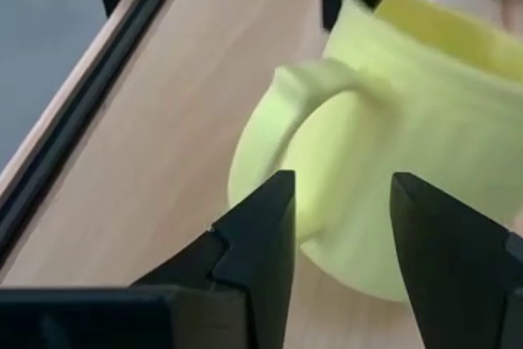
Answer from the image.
Should a centred tool travel away from or towards the left side of the frame to grab the yellow mug? away from
If the handle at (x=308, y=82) and the yellow mug traded places in a tray, with the yellow mug moving to where the handle is, which way in the image would the yellow mug move, right or left? left
